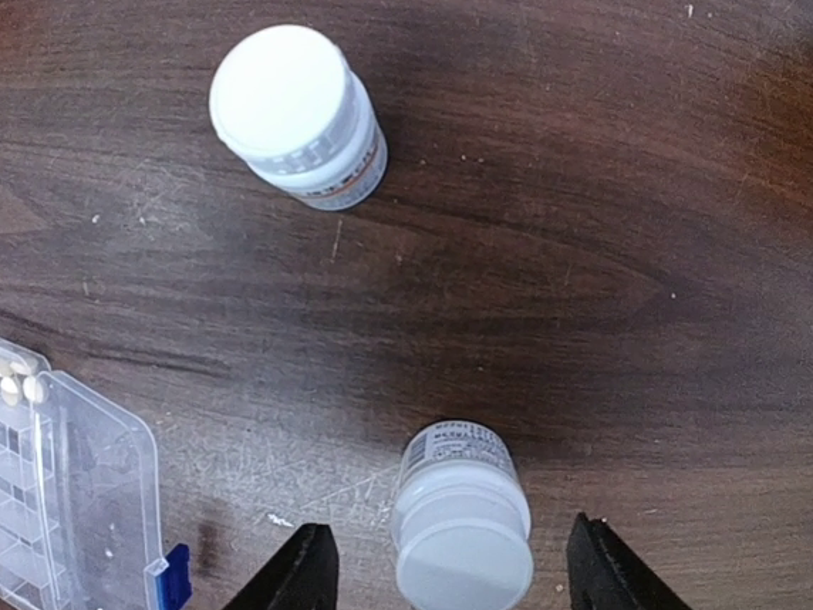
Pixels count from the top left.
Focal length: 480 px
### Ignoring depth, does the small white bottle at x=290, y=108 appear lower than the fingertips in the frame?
no

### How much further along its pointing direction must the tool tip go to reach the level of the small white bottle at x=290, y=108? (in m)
0.027

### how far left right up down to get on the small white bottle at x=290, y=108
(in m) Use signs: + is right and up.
(-0.031, +0.085)

